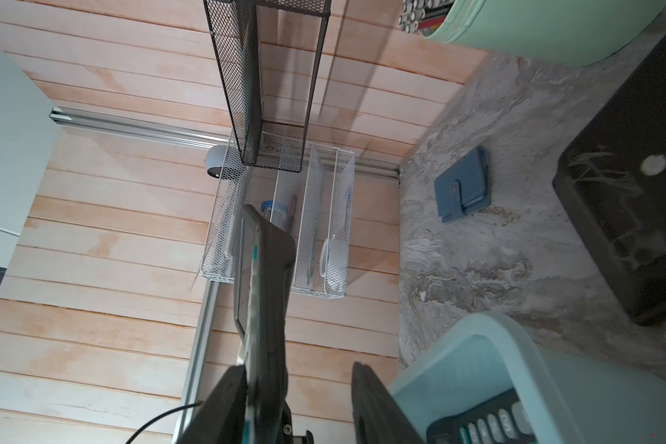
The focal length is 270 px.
Operator: how about the calculator, up or down from the tool axis in the gripper cam?
Robot: down
Operator: How far is the calculator laterally from where the fingertips are in millimetres? No need to be exact.
Robot: 139mm right
Operator: How far back from the lens is the calculator in millimetres? No need to be exact.
Robot: 203mm
